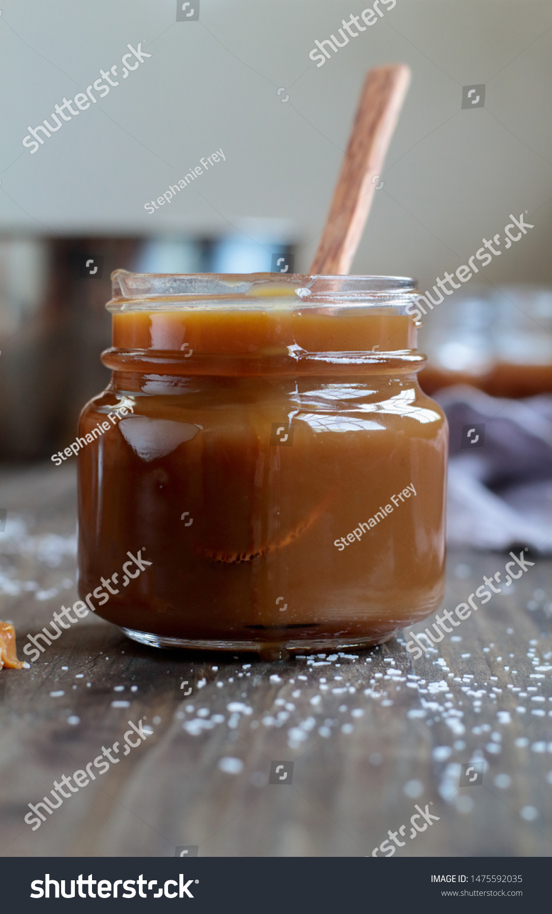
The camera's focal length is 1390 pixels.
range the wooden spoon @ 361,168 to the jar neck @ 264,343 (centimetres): 5
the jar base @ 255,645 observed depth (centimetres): 27
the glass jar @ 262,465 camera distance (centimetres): 26
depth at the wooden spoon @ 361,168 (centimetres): 29
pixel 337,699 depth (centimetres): 26
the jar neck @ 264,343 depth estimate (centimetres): 27
